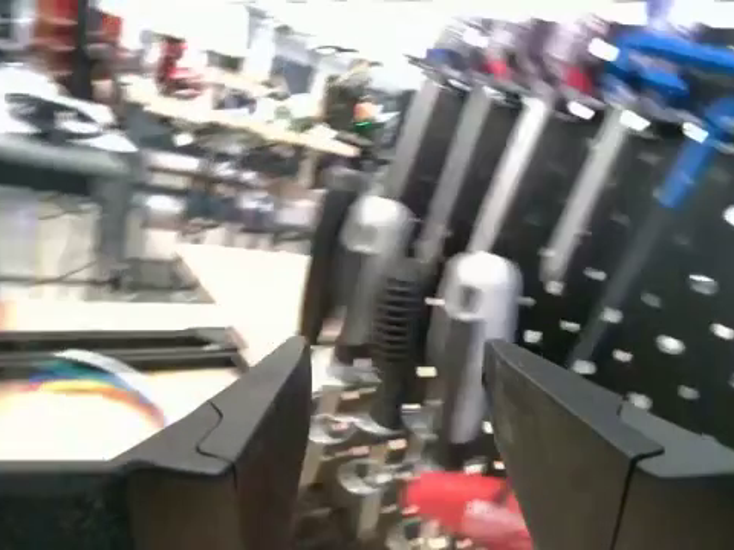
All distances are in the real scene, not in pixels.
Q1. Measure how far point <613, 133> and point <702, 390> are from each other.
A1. About 10 cm.

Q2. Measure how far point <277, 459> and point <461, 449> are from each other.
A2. About 15 cm.

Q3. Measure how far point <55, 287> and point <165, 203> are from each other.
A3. About 68 cm.

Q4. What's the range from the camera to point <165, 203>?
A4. About 260 cm.

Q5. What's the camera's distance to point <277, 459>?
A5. I'd say 8 cm.

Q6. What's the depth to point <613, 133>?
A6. About 20 cm from the camera.

